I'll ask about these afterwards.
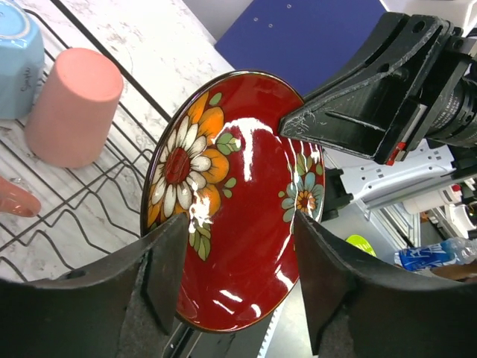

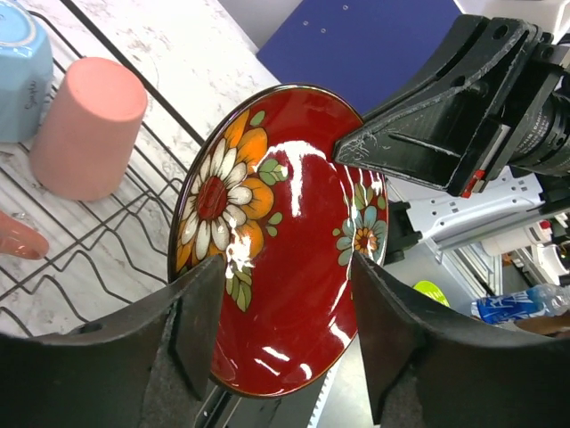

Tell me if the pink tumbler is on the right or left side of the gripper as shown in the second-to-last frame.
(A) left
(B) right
(A)
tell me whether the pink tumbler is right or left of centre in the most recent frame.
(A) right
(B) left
(B)
